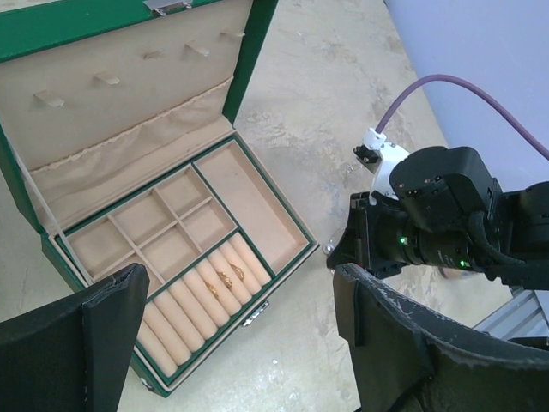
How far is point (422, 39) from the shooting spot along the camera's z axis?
0.818m

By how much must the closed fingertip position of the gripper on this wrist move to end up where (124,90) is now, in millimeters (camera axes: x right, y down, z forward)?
(-101, -113, 126)

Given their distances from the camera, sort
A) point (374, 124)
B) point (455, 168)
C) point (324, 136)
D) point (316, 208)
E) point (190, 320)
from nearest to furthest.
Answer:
point (455, 168), point (190, 320), point (316, 208), point (324, 136), point (374, 124)

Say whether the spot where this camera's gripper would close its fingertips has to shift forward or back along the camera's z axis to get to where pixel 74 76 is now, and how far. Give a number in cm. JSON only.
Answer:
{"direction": "forward", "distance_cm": 8.0}

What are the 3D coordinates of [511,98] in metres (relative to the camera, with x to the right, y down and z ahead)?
(0.445, -0.202, 0.700)

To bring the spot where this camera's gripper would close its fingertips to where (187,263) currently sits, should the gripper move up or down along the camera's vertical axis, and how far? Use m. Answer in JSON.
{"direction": "down", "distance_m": 0.030}

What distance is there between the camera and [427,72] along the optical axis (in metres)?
0.822

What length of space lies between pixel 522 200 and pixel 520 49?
1.701ft

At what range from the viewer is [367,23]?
2.450 feet

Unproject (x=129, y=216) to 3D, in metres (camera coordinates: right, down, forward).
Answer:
(-0.140, 0.010, 0.350)

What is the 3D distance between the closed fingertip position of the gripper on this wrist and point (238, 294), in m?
0.231

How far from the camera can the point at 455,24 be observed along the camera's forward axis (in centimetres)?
75.7

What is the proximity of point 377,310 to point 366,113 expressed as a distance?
0.598 m

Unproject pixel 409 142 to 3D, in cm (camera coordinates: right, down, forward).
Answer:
(25.1, -11.9, 69.4)

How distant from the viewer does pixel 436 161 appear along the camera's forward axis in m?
0.306

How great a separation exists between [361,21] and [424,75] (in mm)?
200

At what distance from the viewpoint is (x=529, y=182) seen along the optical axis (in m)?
0.700

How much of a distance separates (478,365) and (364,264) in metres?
0.363

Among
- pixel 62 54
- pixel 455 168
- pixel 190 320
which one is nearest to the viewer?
pixel 62 54

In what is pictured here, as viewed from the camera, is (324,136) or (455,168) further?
(324,136)

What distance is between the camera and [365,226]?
40.3cm

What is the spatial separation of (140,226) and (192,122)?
117 millimetres

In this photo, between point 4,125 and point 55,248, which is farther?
point 55,248

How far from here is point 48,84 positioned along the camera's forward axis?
21.8 centimetres

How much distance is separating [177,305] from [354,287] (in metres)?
0.247

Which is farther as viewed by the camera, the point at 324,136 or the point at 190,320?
the point at 324,136

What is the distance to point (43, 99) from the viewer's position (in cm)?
21.6
